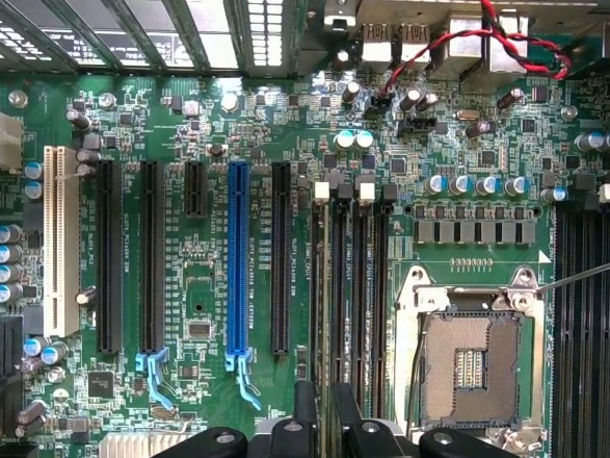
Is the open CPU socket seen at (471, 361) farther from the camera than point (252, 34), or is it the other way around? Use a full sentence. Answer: Between the open CPU socket seen at (471, 361) and point (252, 34), the object deeper in the scene is the open CPU socket seen at (471, 361).
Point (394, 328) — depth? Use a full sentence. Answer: Relative to the camera, point (394, 328) sits at a depth of 8.0in.
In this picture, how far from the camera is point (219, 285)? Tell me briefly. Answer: Point (219, 285) appears at a camera distance of 7.8in.
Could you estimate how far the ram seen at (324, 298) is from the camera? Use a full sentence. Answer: Measured from the camera, the ram seen at (324, 298) is 7.9in away.
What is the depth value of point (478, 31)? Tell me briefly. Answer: The camera depth at point (478, 31) is 5.9in.
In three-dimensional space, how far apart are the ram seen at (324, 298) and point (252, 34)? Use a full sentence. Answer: As the crow flies, the ram seen at (324, 298) to point (252, 34) is 4.7in.
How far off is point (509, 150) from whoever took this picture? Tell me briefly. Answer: In this image, the depth of point (509, 150) is roughly 8.3in.
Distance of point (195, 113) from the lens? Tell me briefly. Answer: Point (195, 113) has a depth from the camera of 7.8in.
